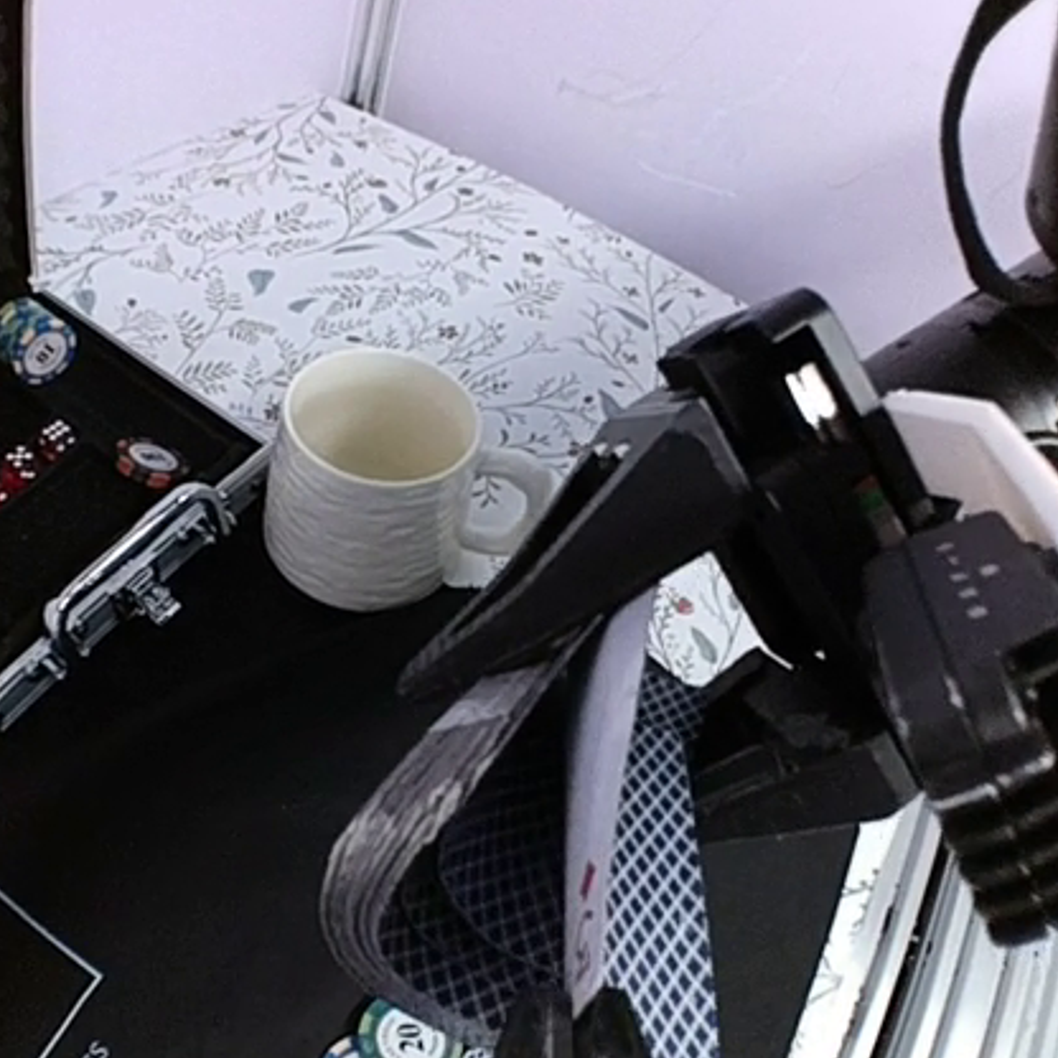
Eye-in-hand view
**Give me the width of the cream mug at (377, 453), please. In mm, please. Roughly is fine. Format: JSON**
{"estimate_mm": 118}

